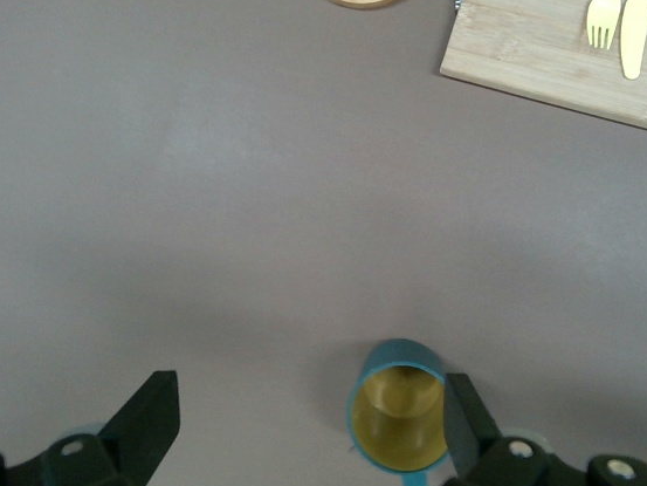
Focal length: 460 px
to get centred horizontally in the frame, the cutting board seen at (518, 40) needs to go left.
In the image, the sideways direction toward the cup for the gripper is right.
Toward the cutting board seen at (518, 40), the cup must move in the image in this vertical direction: up.
